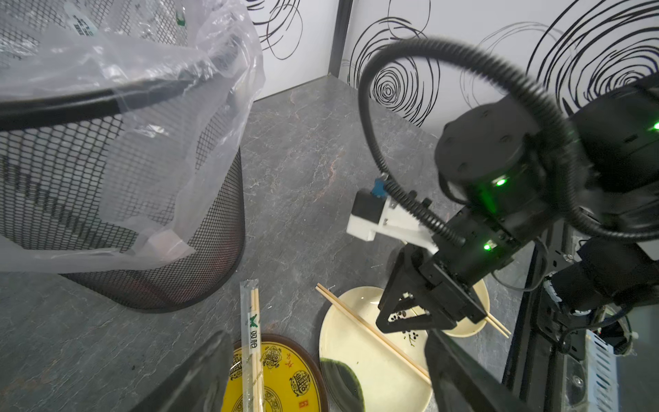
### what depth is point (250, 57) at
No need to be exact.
17cm or so.

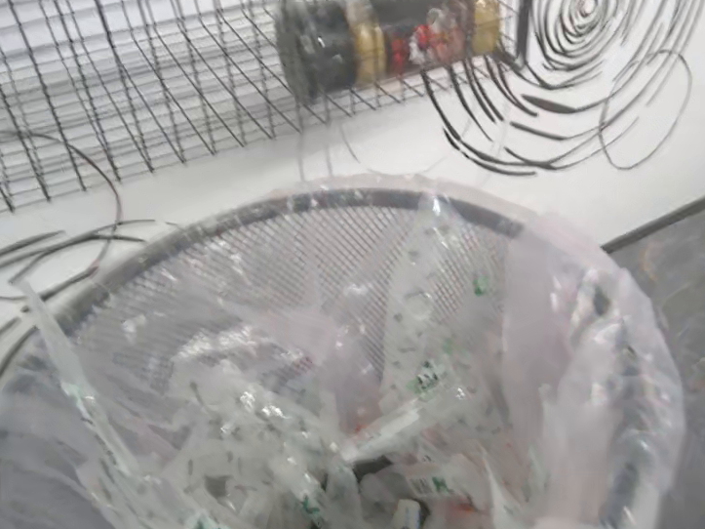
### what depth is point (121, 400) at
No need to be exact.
30cm or so.

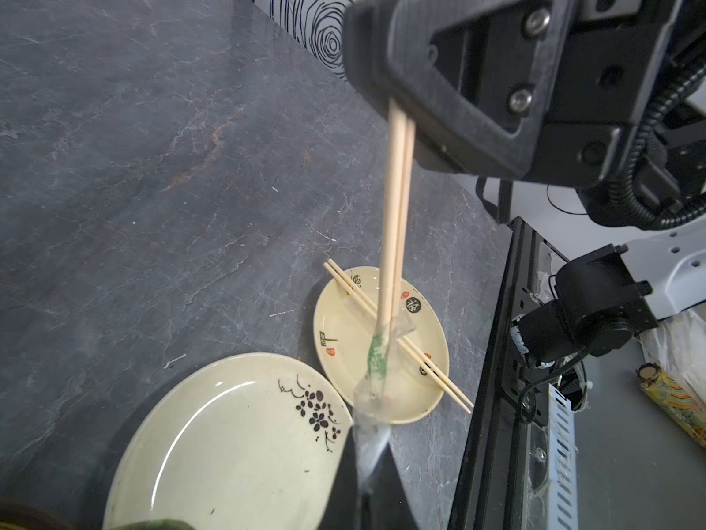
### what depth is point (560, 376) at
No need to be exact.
40cm or so.

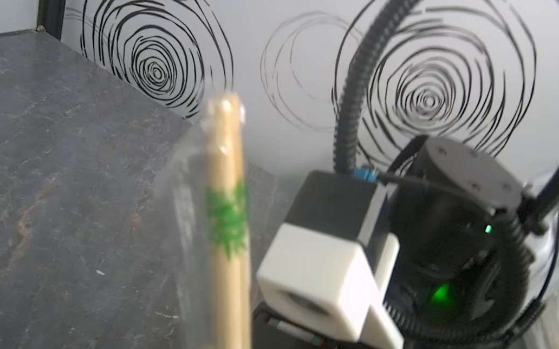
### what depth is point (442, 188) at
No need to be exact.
18cm or so.

